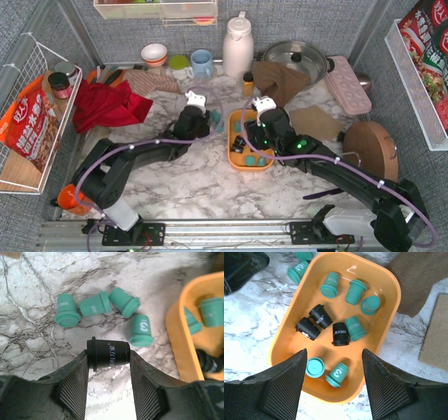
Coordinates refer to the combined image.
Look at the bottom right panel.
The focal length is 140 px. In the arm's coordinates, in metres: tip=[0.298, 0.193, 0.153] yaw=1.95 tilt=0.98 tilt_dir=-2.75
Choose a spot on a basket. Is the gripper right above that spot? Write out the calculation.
Basket: at (391, 318)
Where the gripper would land: (335, 352)
Gap right in the image ≈ 0.093 m
Gap up in the image ≈ 0.055 m
Image right, in the arm's axes = (cos(yaw), sin(yaw)) = (cos(1.95), sin(1.95)) = (-0.370, 0.929)
Image up, in the arm's axes = (-sin(yaw), cos(yaw)) = (-0.929, -0.370)
Move = gap right * image right + gap up * image up = 0.093 * (-0.370, 0.929) + 0.055 * (-0.929, -0.370) = (-0.086, 0.066) m
New position = tip + move = (0.298, 0.193) + (-0.086, 0.066) = (0.212, 0.259) m
Distance to move = sqrt((-0.086)^2 + 0.066^2) = 0.108 m
Lined up (within 0.02 m)? 0.108 >= 0.02, so no
